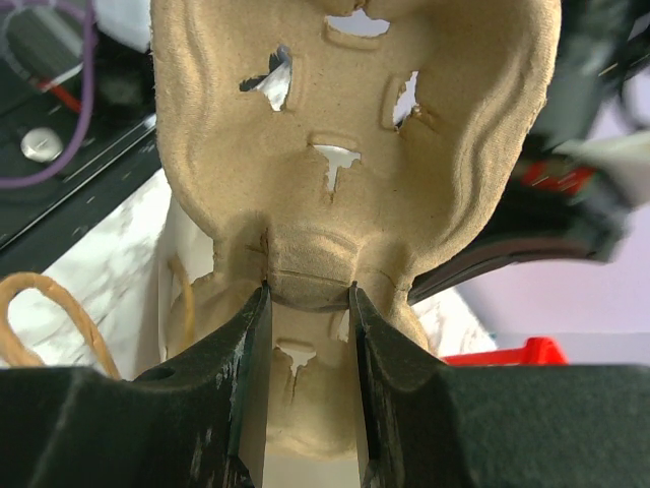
Give the depth of the pulp cup carrier located at (355, 153) relative to the camera. [inches]

Around 5.6 in.

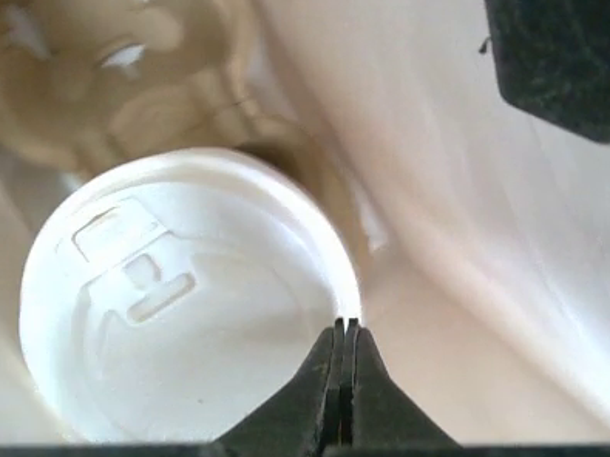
Give the depth of the takeout coffee located at (184, 294) relative to the camera. [inches]

Around 7.0 in.

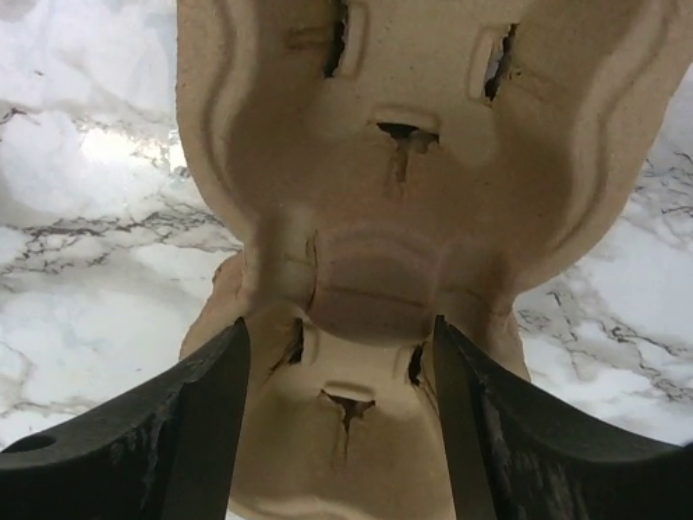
Give the depth of the brown pulp cup carrier located at (442, 134) relative to the camera. [inches]

Around 6.3 in.

